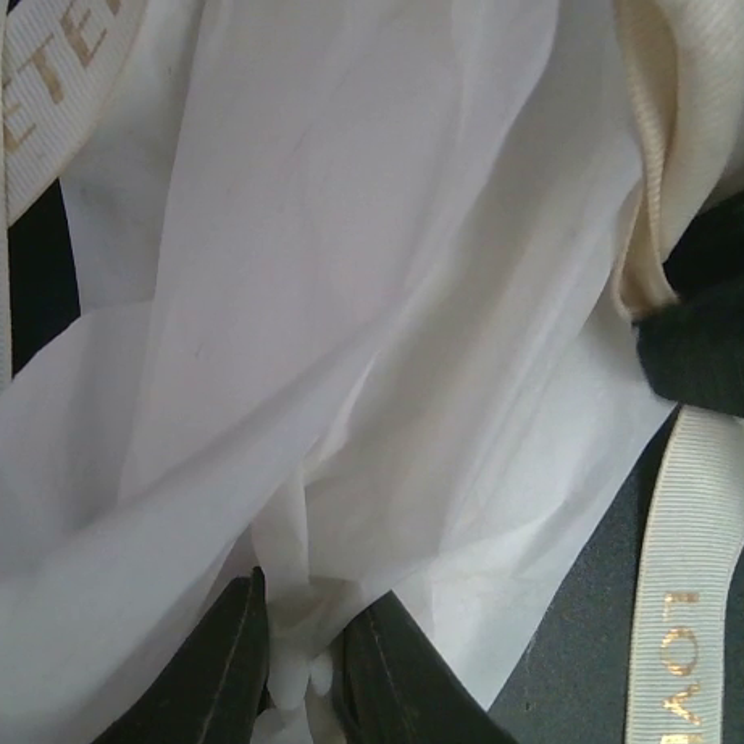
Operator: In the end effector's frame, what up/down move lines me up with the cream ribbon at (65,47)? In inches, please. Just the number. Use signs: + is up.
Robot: 3.0
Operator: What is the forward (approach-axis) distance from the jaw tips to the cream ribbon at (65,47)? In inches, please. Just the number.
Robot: 1.4
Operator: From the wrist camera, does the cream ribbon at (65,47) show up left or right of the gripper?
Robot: left
